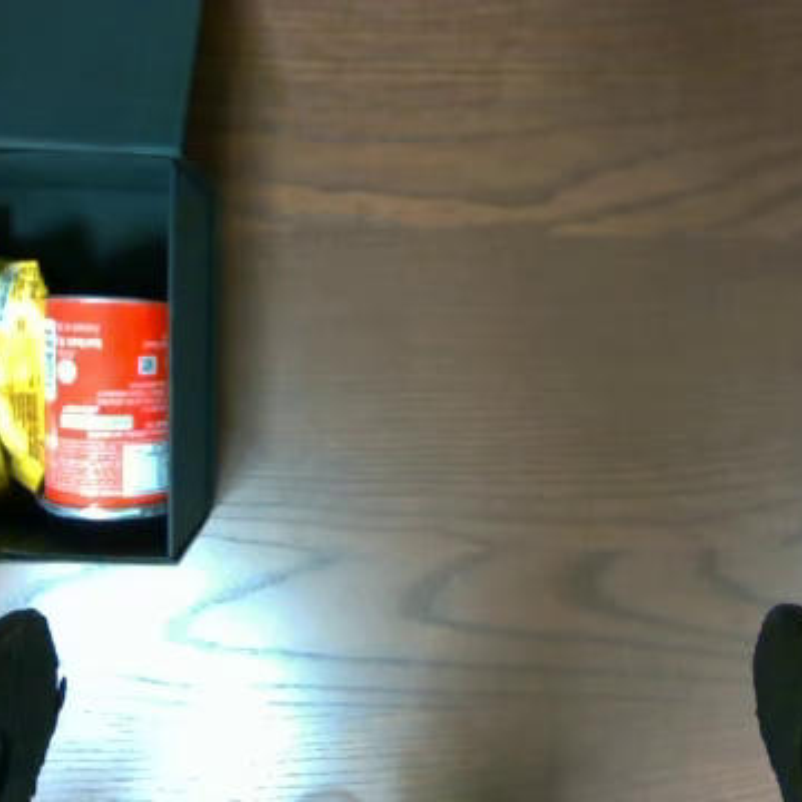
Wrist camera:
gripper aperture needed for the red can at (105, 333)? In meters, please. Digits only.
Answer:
0.053
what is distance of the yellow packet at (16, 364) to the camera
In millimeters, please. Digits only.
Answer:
348
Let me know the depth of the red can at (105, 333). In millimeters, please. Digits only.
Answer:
326
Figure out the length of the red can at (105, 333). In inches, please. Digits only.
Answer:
3.9
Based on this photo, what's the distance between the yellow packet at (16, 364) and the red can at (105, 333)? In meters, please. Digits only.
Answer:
0.058
